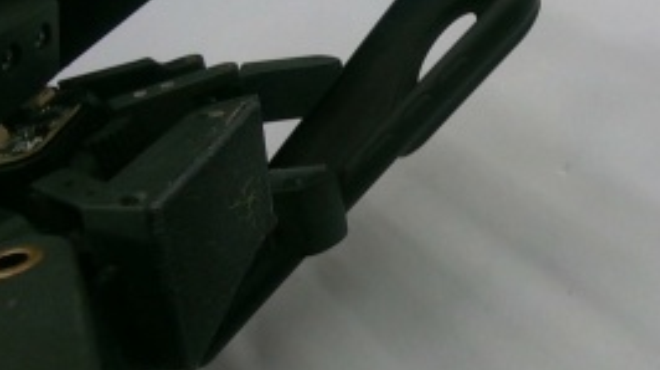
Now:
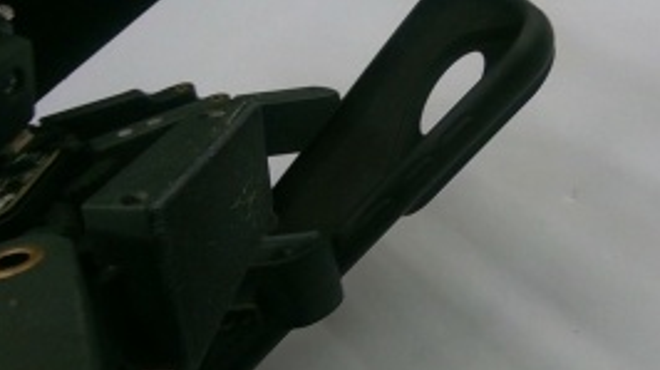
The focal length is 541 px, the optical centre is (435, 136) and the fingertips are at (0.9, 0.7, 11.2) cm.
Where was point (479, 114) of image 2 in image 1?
[474, 54]
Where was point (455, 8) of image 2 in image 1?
out of view
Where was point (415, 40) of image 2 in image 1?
[414, 5]
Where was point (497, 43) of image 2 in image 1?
[487, 0]
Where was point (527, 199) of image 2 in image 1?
[520, 172]
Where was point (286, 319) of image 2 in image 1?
[298, 248]
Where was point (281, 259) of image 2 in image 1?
[292, 187]
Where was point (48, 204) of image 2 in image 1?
[71, 152]
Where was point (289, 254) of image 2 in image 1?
[299, 183]
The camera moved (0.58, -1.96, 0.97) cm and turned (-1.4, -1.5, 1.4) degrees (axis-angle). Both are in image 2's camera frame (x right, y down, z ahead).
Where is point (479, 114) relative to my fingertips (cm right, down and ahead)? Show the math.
In image 1: (474, 54)
Lens distortion: small
Corrected for the turn = (474, 54) rotated by (1.4, 1.5, -1.4) degrees = (486, 39)
Disparity in y = 39 - 114 = -75 px
Pixels from centre = 39 - 136 = -97 px
Depth = (focal length * move down - pixels from centre * move ahead) / disparity = (541 * (-1.96) - (-97) * 0.97) / (-75) = (-1060.36 - (-94.09)) / (-75) = -966.27 / (-75) = 12.9 cm
Right of the camera = (x - centre x) * depth / focal length = (479 - 435) * 12.9 / 541 = 1.0 cm
Down from the camera = (y - centre y) * depth / focal length = (114 - 136) * 12.9 / 541 = -0.5 cm
Offset = (right, down, depth) - fingertips = (1.0, -0.5, 12.9) - (0.9, 0.7, 11.2) = (0.1, -1.2, 1.7) cm
Between the fingers? no
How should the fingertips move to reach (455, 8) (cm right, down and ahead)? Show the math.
In image 1: out of view, so can't triangulate
Depth by eye ~ 17.5 cm
Right of the camera = (x - centre x) * depth / focal length = (455 - 435) * 17.5 / 541 = 0.6 cm
Down from the camera = (y - centre y) * depth / focal length = (8 - 136) * 17.5 / 541 = -4.1 cm
Offset = (right, down, depth) - fingertips = (0.6, -4.1, 17.5) - (0.9, 0.7, 11.2) = (-0.3, -4.8, 6.3) cm
Between the fingers? no
